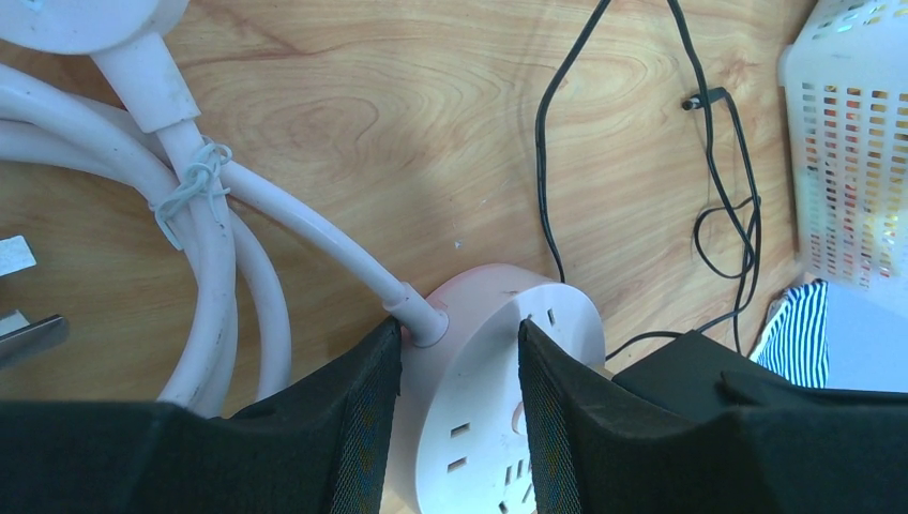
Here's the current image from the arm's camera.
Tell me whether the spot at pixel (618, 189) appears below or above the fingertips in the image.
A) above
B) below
A

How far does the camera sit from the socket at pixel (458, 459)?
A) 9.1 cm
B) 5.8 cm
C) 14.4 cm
C

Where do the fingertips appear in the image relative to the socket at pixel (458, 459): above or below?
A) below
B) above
B

